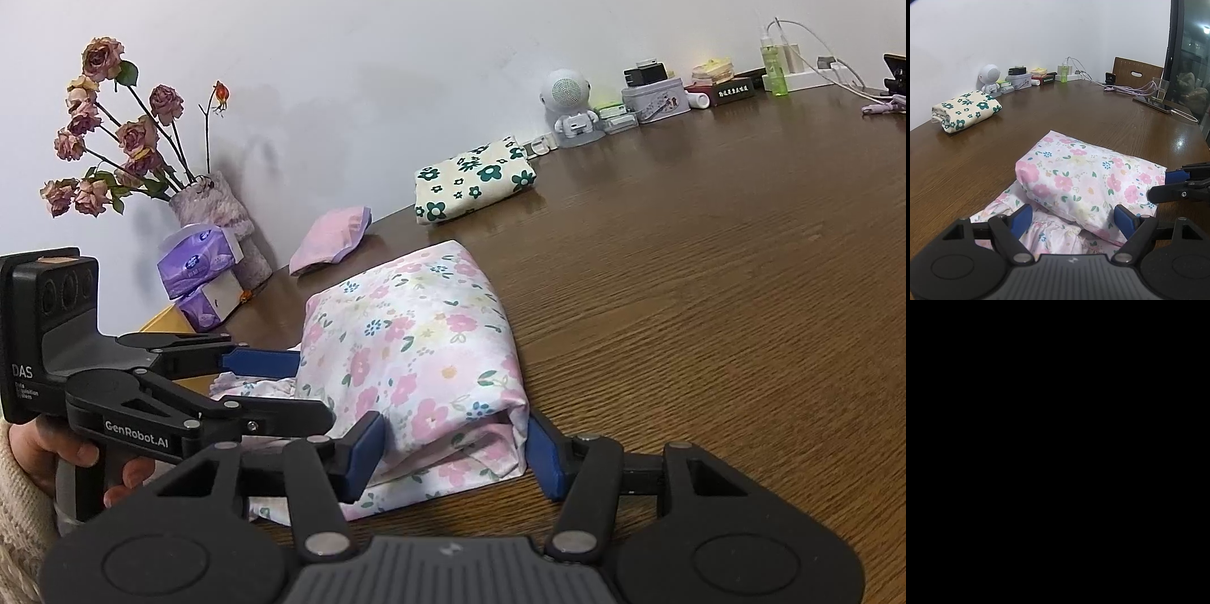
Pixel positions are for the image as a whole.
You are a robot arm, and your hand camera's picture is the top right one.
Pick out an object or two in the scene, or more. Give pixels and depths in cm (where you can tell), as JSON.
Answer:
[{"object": "brown wooden table", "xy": [1097, 115], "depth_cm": 43.6}, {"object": "pink floral garment", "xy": [1078, 175], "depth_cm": 15.7}, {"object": "glass", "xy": [1160, 90]}]

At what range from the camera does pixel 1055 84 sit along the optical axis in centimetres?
79.4

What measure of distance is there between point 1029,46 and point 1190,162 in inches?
32.79

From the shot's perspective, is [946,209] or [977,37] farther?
[977,37]

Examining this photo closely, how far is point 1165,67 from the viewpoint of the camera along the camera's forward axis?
3.905 feet

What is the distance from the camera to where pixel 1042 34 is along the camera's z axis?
0.767m

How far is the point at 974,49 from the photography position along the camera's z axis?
1.691 feet

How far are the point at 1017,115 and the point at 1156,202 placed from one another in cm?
36.9

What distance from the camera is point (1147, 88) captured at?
694 mm

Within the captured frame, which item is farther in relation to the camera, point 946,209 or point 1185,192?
point 946,209

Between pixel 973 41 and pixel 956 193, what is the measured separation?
0.598 m

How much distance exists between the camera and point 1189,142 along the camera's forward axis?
1.122 ft

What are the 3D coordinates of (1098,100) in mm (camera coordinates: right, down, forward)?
(128, -170, 558)

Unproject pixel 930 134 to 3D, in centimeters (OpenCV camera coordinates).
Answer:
(-34.5, -4.9, 35.1)

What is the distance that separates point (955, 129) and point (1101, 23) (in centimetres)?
150.0

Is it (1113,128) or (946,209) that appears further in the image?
(1113,128)

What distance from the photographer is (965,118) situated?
346 millimetres

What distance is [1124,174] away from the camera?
17.0 centimetres
